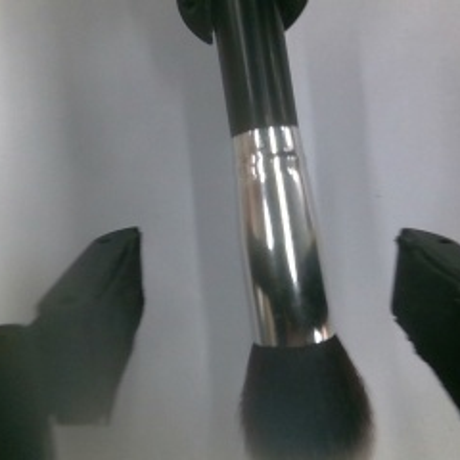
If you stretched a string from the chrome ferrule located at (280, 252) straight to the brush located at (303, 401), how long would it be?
1.3 in

